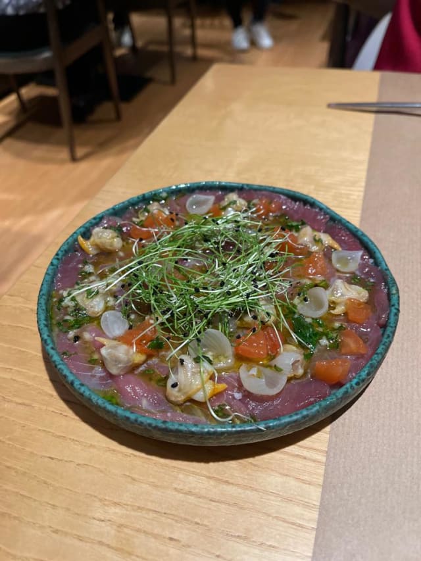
The tuna slice @ column 267, row 403 is how far from the camera? I need it in centimetres. Just the number.
47.2
How far does the teal rim bowl @ column 221, row 429 lie from the point of view of this shot? I need it in centimetres. Just the number.
44.5
Is the sliced onion @ column 262, row 380 less than 22cm out from the lens? Reply YES or NO.
NO
How far is pixel column 31, row 356 from where the picture was taken? I need it in centimetres. Just the number.
54.5
Measure how far pixel column 395, row 193 and the teal rim bowl @ column 221, row 429 are from each other. I need it in centimetres. Just the number.
34.8
